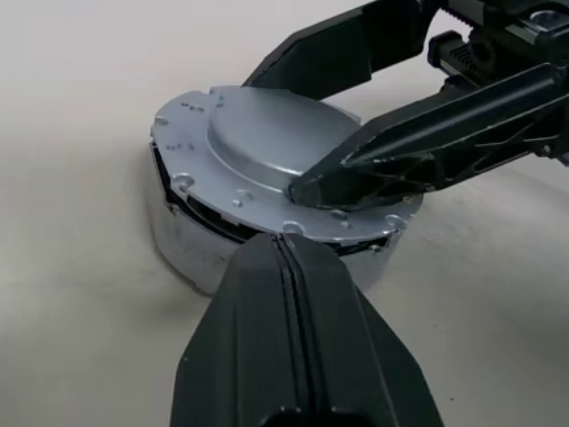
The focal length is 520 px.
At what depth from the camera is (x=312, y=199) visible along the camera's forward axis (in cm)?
14.3

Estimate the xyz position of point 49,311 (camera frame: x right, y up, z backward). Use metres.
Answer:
(-0.067, -0.028, -0.141)

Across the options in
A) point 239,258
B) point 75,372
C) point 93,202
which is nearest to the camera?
point 239,258

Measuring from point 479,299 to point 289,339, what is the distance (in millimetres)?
145

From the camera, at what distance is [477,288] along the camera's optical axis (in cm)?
19.6

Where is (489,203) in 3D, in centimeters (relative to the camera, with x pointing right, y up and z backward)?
(9.0, 0.4, -23.9)

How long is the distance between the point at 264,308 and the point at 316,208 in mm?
79

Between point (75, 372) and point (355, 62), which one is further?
point (355, 62)

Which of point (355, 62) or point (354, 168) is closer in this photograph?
point (354, 168)

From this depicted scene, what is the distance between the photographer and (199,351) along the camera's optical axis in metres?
0.067

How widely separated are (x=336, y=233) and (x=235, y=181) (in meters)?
0.033

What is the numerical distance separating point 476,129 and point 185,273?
92 mm

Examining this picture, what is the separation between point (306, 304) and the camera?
0.228ft

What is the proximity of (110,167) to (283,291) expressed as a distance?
0.143 metres

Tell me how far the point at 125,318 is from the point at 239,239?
4.2cm

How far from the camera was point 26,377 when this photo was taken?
0.125 meters

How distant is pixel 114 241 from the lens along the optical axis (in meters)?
0.168

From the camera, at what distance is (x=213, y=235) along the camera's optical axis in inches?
5.60

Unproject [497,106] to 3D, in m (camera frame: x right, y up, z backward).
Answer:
(0.055, 0.028, -0.139)

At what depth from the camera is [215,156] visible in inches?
6.16

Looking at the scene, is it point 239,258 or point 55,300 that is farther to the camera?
point 55,300

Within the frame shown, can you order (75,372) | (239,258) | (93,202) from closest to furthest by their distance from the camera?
1. (239,258)
2. (75,372)
3. (93,202)

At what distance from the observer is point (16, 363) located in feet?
0.418
